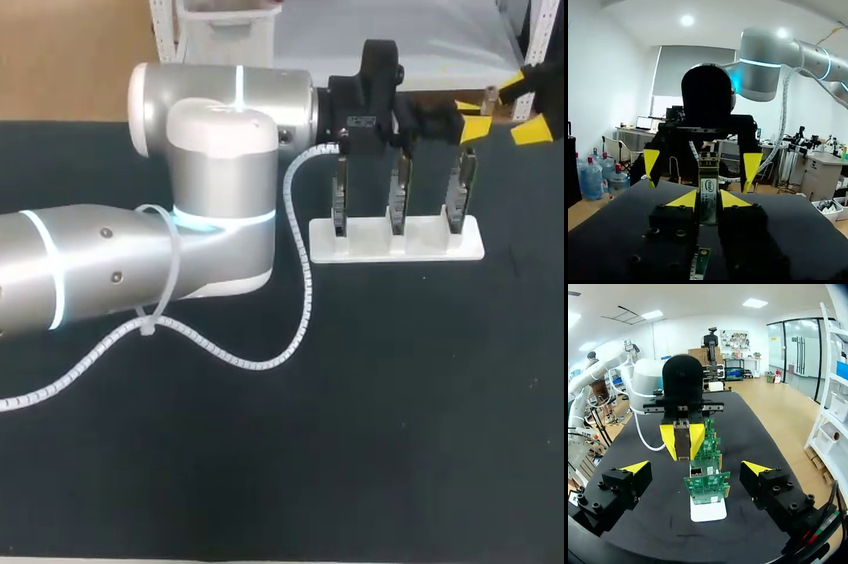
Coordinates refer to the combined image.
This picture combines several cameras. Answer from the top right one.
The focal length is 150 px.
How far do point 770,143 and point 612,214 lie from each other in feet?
8.248

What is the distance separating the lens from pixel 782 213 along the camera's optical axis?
414mm

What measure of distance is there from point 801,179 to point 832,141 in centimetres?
118.4

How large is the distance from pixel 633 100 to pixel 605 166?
1.689m

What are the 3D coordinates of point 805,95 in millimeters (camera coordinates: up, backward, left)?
(901, -2583, -2034)

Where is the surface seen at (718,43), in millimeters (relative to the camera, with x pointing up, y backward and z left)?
(1861, -2513, -204)

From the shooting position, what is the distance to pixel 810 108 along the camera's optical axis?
2.592 m

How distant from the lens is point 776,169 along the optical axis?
2.407 metres

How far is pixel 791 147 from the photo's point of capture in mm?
2183

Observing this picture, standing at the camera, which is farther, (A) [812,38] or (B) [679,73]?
(B) [679,73]

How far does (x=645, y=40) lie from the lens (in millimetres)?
2499

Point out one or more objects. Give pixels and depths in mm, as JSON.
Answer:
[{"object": "half-hidden optical module", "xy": [707, 190], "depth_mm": 107}]

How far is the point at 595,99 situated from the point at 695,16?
1.923 m

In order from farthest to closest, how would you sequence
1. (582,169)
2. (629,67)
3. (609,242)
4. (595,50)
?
(629,67) → (595,50) → (582,169) → (609,242)

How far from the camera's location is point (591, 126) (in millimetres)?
1720

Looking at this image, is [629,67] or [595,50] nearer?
[595,50]

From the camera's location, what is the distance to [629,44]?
7.003ft

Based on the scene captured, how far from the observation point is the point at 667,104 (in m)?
2.986
